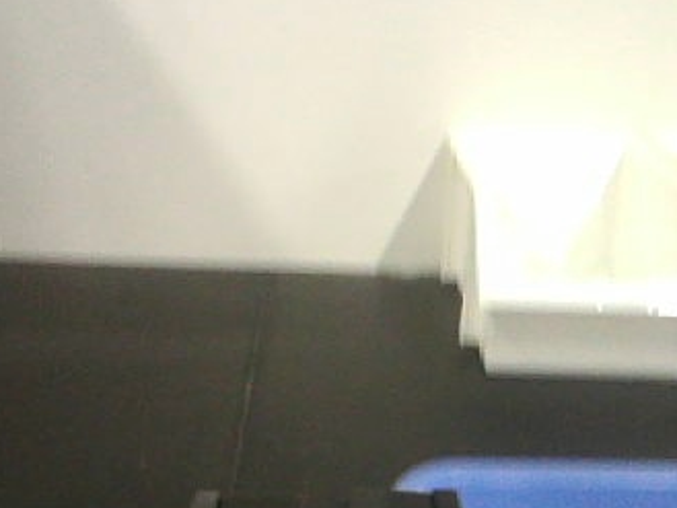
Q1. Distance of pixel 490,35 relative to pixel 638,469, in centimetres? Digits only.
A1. 42.8

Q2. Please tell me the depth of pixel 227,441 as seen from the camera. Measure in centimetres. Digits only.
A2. 55.9

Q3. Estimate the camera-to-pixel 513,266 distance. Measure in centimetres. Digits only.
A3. 81.1

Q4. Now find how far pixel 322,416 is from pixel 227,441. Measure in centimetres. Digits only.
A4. 6.3

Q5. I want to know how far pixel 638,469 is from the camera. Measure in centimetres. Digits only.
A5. 47.7

